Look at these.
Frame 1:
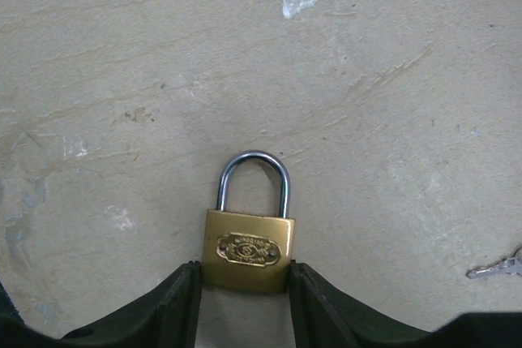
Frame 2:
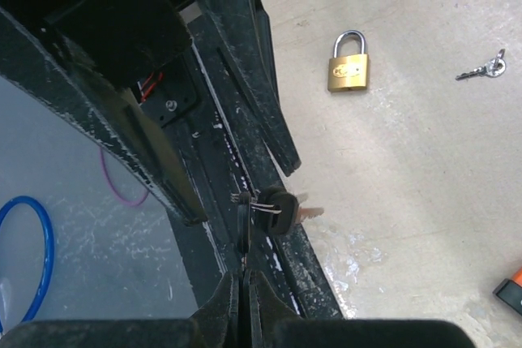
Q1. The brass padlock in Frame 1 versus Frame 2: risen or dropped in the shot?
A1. Dropped.

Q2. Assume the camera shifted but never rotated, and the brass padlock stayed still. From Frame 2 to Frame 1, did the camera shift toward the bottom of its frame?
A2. No.

